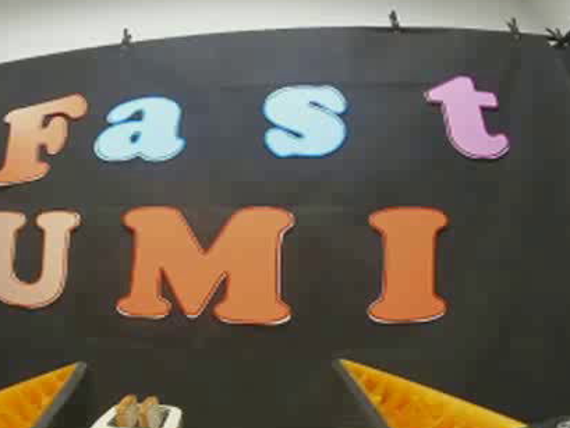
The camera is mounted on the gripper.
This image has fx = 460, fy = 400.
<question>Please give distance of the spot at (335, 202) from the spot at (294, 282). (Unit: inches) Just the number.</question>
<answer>8.3</answer>
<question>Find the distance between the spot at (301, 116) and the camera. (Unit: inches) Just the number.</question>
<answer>40.4</answer>
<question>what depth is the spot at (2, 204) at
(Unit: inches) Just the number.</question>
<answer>39.3</answer>
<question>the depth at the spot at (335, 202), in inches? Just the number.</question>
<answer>38.2</answer>
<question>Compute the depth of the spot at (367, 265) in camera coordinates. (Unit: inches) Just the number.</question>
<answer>36.7</answer>
